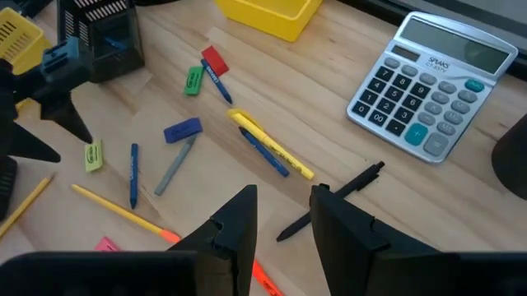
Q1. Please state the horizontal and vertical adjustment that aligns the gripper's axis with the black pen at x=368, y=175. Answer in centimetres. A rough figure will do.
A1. 11 centimetres to the right, then 7 centimetres down

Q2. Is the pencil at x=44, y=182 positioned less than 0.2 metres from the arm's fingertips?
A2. nope

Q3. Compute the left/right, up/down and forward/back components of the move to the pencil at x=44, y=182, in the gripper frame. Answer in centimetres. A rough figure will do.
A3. 31 centimetres to the left, then 11 centimetres down, then 23 centimetres forward

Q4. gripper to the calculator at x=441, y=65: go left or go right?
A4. right

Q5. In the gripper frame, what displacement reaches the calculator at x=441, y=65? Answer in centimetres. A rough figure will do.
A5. 19 centimetres to the right, then 4 centimetres up, then 22 centimetres forward

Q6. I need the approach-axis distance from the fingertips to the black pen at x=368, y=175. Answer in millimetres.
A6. 171 millimetres

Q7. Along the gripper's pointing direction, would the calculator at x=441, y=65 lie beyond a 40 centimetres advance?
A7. nope

